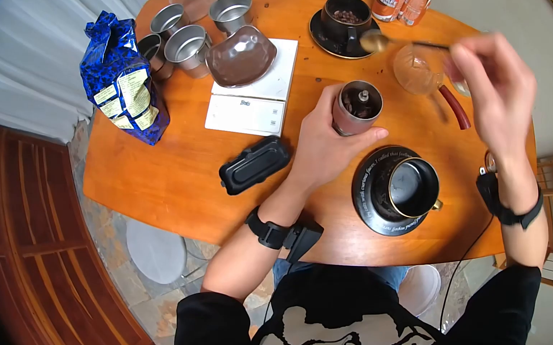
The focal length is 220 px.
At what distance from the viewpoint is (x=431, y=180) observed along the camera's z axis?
278 millimetres

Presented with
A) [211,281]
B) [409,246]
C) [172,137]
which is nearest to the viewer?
[211,281]

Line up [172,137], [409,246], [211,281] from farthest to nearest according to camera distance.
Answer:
[172,137], [409,246], [211,281]

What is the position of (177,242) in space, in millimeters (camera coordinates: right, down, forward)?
(-327, 233, 650)

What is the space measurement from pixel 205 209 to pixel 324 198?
200mm

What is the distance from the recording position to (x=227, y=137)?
370 mm

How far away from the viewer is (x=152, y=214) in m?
0.38

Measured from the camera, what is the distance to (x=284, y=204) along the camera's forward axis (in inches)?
10.83

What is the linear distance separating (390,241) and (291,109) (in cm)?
28.3

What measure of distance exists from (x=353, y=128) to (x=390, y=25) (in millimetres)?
321

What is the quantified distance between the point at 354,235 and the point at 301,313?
160 millimetres

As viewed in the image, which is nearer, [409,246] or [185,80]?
[409,246]

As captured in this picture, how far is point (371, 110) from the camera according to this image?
0.763ft

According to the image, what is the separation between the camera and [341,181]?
344mm

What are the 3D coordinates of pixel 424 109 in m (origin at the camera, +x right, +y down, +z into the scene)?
(0.274, -0.113, 0.332)

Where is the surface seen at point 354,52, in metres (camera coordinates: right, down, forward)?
(0.139, -0.219, 0.341)

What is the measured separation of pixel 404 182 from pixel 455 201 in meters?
0.14

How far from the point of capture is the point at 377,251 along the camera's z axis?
33.0 cm

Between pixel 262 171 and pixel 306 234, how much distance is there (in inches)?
4.67

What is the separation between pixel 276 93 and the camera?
0.34 meters

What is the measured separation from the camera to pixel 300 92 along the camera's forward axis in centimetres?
36.1
